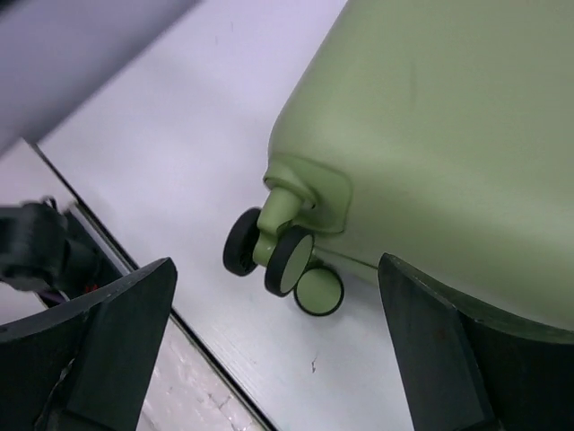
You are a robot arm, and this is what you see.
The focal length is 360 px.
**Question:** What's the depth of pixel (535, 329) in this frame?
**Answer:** 7.4 cm.

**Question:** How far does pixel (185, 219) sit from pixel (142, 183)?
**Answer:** 8.8 cm.

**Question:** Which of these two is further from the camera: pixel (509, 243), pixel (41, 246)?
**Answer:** Pixel (41, 246).

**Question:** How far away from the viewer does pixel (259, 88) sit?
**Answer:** 50.7 cm.

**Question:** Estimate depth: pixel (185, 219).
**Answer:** 45.8 cm.

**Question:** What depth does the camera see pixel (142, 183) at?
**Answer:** 48.6 cm.

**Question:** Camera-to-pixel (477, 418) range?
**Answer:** 7.3 cm.

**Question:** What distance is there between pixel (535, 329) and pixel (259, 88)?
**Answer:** 49.0 cm.

